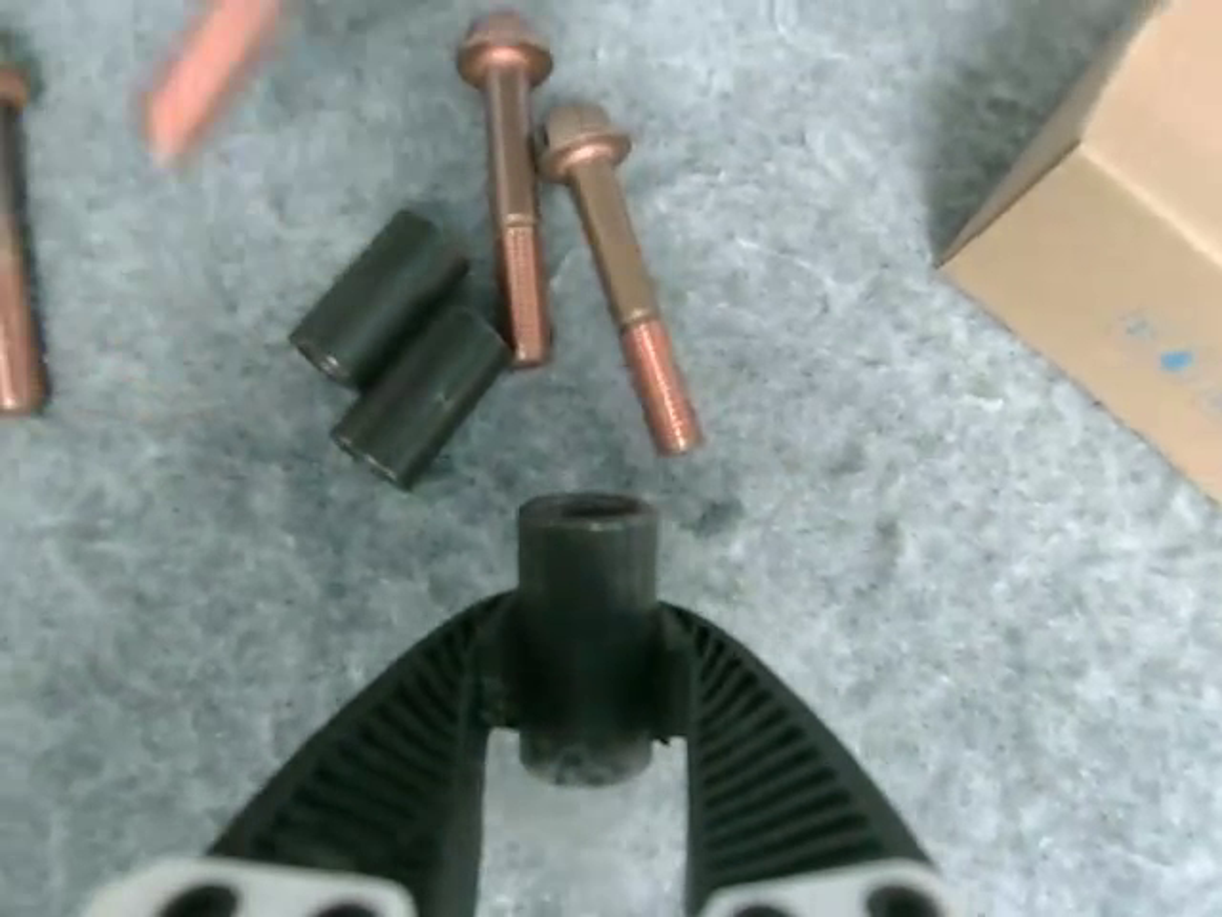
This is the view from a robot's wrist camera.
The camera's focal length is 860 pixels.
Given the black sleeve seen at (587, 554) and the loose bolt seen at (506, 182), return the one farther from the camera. The loose bolt.
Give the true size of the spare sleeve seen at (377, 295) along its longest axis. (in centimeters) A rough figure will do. 4 centimetres.
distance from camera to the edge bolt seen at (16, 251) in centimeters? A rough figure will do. 16 centimetres.
